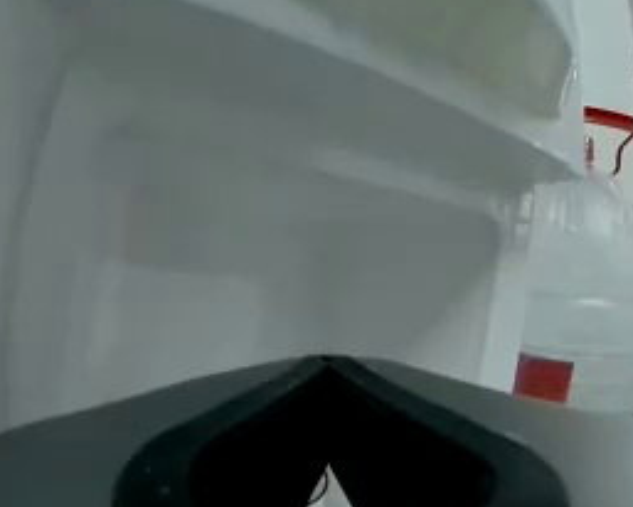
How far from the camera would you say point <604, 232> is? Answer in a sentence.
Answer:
I'd estimate 0.334 meters.
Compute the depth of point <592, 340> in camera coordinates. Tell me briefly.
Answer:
Approximately 0.324 meters.
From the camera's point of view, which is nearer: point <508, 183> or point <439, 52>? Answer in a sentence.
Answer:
Point <439, 52> is nearer the lens.
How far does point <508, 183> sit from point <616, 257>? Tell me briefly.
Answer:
Just about 0.228 meters.
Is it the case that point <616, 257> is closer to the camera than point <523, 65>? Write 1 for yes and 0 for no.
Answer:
0
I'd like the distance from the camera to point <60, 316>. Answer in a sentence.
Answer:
Its depth is about 0.128 meters.
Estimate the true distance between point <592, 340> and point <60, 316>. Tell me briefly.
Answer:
0.422 meters
